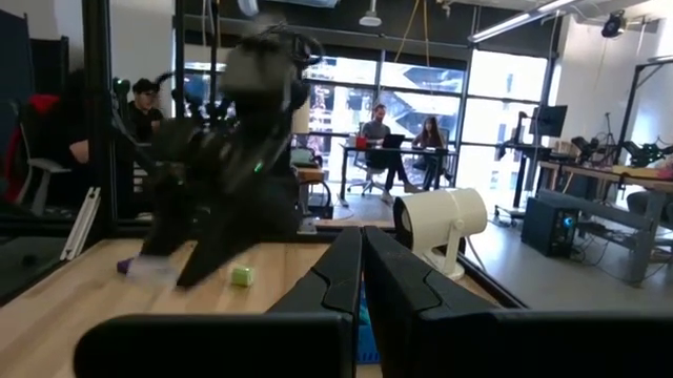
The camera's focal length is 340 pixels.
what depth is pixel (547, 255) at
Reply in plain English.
Maybe 3.06 m.
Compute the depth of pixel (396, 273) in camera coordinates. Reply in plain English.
Roughly 0.07 m.
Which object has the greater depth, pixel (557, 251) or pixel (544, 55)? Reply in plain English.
pixel (544, 55)
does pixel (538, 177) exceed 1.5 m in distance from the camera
yes
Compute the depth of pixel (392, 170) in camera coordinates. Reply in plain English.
4.27 m.
